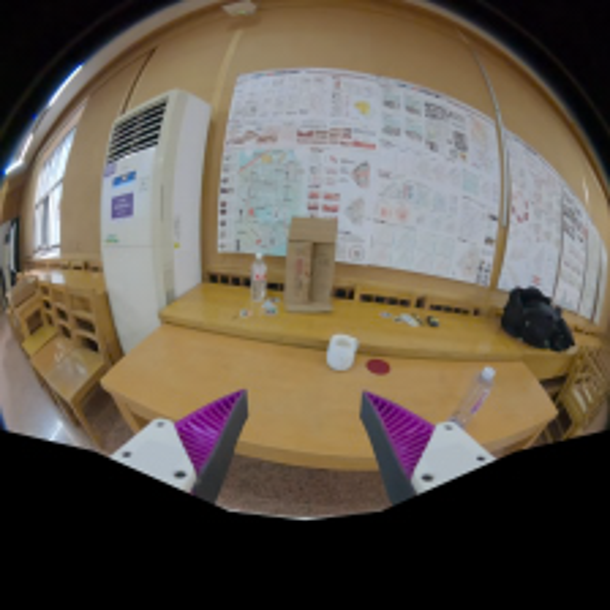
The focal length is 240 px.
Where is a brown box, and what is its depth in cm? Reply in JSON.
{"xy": [311, 243], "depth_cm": 102.4}
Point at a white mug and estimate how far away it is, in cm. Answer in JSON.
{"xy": [341, 347], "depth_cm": 73.3}
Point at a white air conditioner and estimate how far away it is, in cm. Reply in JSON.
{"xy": [153, 175], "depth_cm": 74.4}
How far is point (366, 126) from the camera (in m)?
0.954
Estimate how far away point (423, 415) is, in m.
0.584
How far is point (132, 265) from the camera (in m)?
0.929
